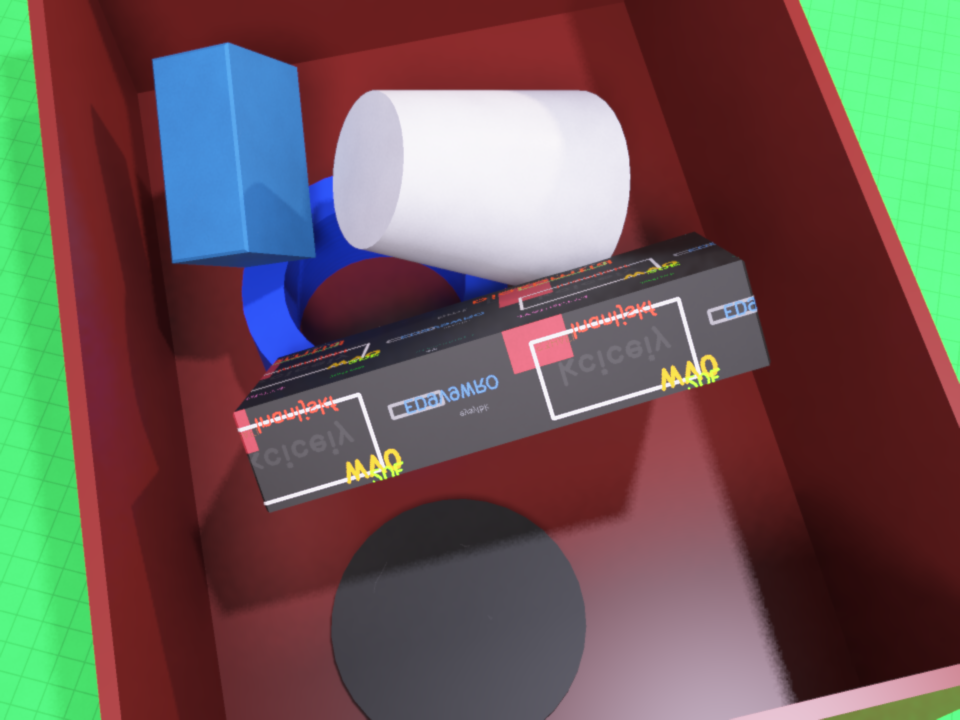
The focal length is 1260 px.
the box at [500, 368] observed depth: 0.398 m
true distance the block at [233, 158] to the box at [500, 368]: 0.143 m
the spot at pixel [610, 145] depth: 0.469 m
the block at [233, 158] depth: 0.467 m
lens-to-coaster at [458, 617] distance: 0.511 m
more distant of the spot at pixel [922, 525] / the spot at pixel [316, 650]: the spot at pixel [316, 650]
